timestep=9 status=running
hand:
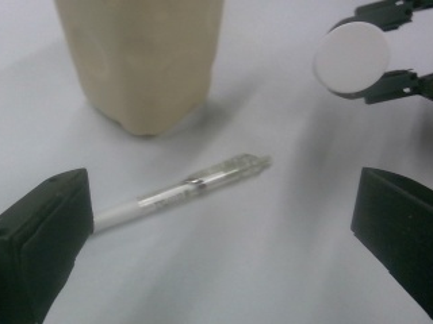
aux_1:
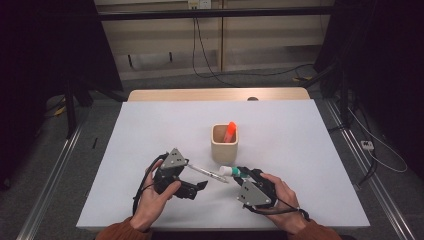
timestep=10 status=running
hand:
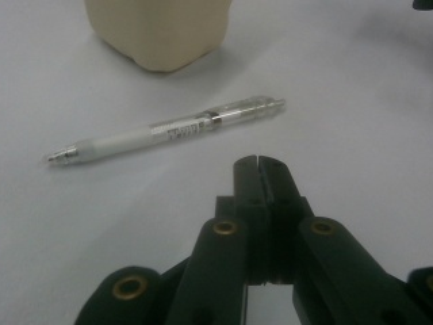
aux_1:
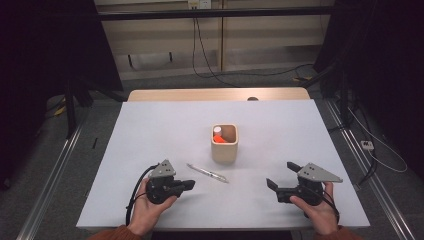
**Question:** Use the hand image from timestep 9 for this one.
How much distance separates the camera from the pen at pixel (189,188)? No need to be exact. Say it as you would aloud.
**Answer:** one hundred eighty-five millimetres

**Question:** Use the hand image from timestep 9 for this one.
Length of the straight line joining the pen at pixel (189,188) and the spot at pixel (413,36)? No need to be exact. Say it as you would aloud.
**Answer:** three hundred thirty-eight millimetres

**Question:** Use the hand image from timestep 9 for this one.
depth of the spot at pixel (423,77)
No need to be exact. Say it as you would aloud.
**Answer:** one hundred sixty-two millimetres

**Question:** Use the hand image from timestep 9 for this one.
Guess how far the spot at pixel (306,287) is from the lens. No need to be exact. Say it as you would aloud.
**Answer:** one hundred sixty-nine millimetres

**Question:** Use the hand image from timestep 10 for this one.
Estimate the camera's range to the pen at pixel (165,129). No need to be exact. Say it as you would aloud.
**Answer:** one hundred seventy-one millimetres

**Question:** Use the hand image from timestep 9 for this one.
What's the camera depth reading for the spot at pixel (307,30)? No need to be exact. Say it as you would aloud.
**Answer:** three hundred thirty-seven millimetres

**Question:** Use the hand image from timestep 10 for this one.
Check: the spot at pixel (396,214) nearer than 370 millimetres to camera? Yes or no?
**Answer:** yes

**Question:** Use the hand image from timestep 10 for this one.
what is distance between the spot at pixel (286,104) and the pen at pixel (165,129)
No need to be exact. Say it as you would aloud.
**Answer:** ninety-five millimetres

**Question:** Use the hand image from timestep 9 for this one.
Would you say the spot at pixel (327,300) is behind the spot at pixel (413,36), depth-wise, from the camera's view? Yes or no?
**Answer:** no

